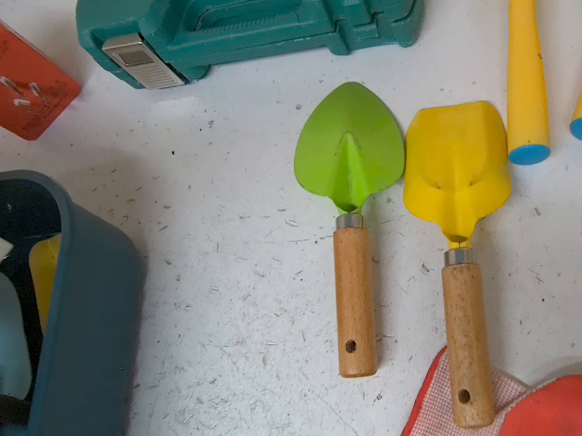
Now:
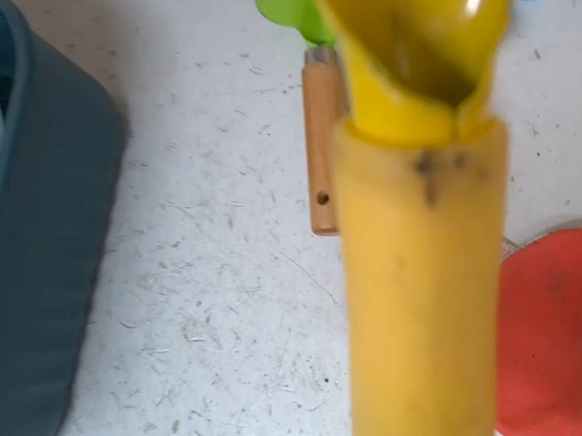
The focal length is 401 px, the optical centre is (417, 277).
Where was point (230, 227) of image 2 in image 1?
[263, 364]
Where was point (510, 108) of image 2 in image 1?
[516, 258]
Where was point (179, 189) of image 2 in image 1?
[218, 328]
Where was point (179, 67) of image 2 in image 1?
[223, 219]
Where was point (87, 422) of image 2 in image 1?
out of view
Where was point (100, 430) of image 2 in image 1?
out of view
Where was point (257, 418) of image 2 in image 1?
out of view
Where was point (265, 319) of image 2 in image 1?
out of view
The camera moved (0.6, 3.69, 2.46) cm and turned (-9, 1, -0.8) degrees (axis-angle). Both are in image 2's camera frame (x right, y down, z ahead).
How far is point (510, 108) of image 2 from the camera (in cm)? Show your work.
Match in image 1: (516, 258)
Lens distortion: small, but non-square pixels can throw off triangulation
Depth ≈ 21.5 cm
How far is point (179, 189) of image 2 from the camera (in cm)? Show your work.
Match in image 1: (218, 328)
Lens distortion: small, but non-square pixels can throw off triangulation
Depth ≈ 23.5 cm
